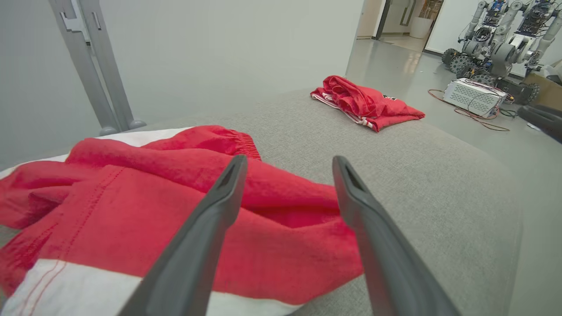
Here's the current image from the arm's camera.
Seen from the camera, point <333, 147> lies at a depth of 34 centimeters.
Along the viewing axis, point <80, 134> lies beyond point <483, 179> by 18 centimeters.
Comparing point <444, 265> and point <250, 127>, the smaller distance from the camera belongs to point <444, 265>.
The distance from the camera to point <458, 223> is 26 centimeters.
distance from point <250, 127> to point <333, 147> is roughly 14 centimeters
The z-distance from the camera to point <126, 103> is 54 centimeters.
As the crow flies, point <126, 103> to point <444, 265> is 70 centimeters.
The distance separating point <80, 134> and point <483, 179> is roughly 85 centimeters.
